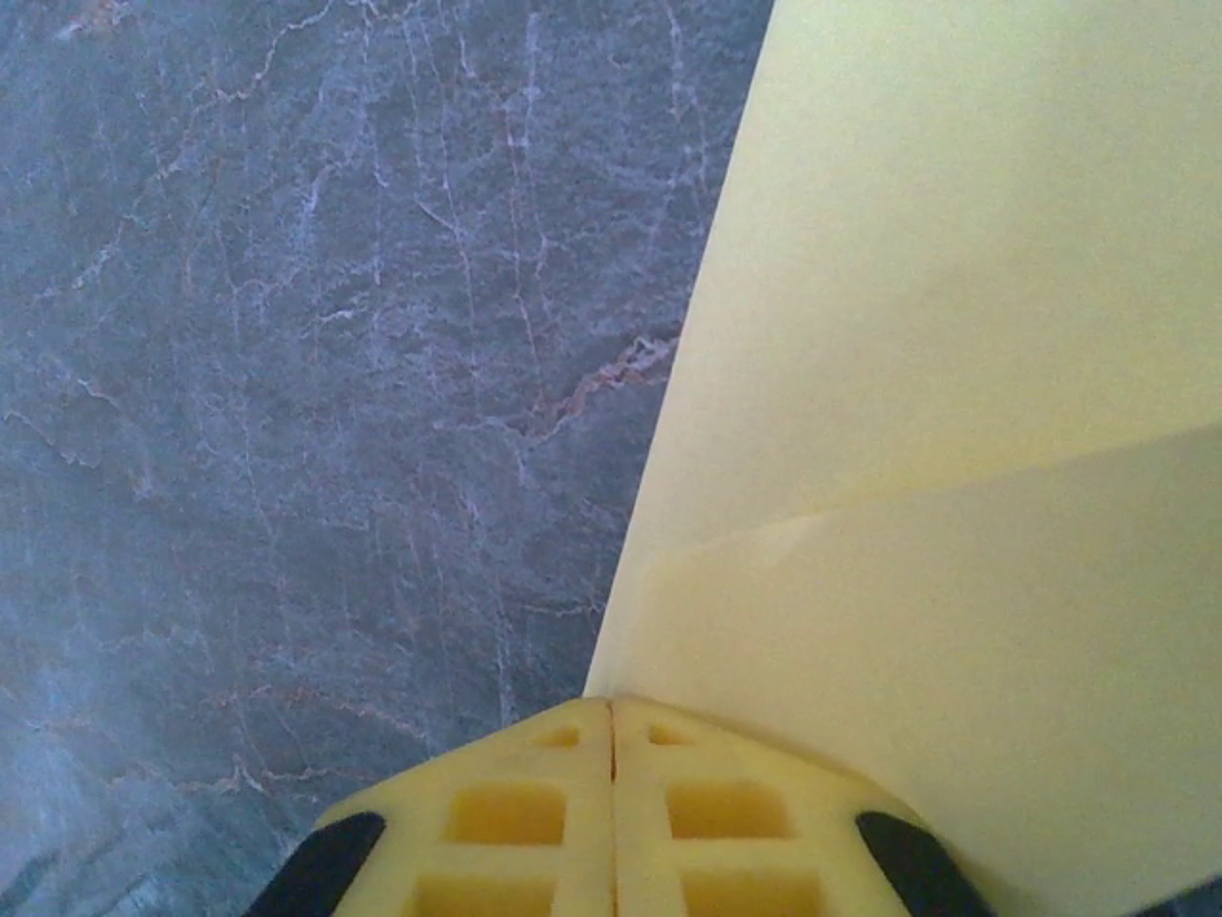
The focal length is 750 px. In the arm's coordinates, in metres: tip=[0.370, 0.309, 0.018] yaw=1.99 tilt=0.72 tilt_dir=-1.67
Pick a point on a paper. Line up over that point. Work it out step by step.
Paper: pixel (955, 383)
Spot straight below the gripper: (624, 731)
Offset right in the image ≈ 0.038 m
Offset up in the image ≈ 0.044 m
Image right, in the arm's axes = (cos(yaw), sin(yaw)) = (cos(1.99), sin(1.99)) = (-0.407, 0.913)
Image up, in the arm's axes = (-sin(yaw), cos(yaw)) = (-0.913, -0.407)
Move = offset right × image right + offset up × image up = 0.038 × (-0.407, 0.913) + 0.044 × (-0.913, -0.407) = (-0.056, 0.017) m
Goal = tip + move = (0.370, 0.309) + (-0.056, 0.017) = (0.314, 0.326) m
Length of the move = √((-0.056)² + 0.017²) = 0.059 m
Lined up to begin with (within 0.02 m)? 0.059 ≥ 0.02, so no
